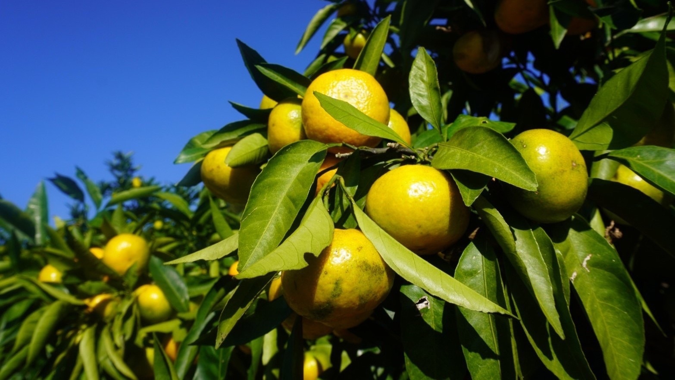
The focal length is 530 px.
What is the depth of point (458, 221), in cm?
32.1
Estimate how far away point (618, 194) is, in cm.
35.1
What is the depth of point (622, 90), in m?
0.334
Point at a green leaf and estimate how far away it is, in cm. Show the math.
Location: (423, 269)
Endpoints: (352, 207), (509, 314)
Size in pixels = √((509 - 352)² + (314 - 207)²) = 190 px
Physical size ≈ 10.1 cm
Distance from the camera = focal length · physical size / size in pixels = 530 · 10.1 / 190 = 28.2 cm
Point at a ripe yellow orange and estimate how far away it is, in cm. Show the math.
Location: (339, 281)
Endpoints: (291, 307), (382, 260)
Size in pixels = √((382 - 291)² + (307 - 260)²) = 102 px
Physical size ≈ 5.8 cm
Distance from the camera = focal length · physical size / size in pixels = 530 · 5.8 / 102 = 30.1 cm
